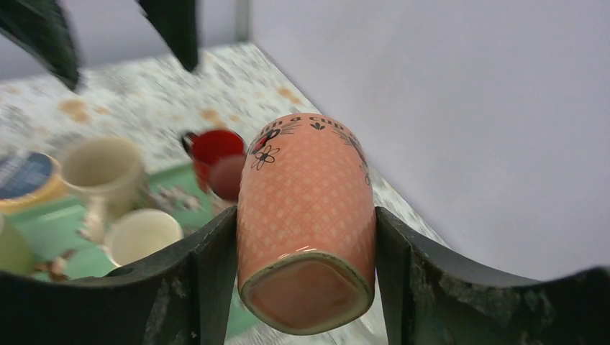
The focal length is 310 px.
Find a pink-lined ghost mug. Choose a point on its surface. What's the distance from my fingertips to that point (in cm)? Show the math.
Where the fingertips would meet: pixel (306, 214), depth ≈ 14.9 cm
Pink-lined ghost mug: pixel (306, 206), depth ≈ 11.2 cm
Ahead = object depth - fingertip depth = 11.2 - 14.9 = -3.7 cm
Right of the fingertips ≈ 0.0 cm
Down from the fingertips ≈ -0.7 cm
Distance = √(ahead² + right² + down²) = √((-3.7)² + 0.0² + (-0.7)²) = 3.8 cm
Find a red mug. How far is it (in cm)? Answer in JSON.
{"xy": [212, 145], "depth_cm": 54.0}
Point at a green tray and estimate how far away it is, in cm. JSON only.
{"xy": [49, 223], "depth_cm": 46.2}
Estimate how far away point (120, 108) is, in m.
0.644
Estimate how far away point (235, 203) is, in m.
0.408
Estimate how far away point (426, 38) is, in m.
0.488
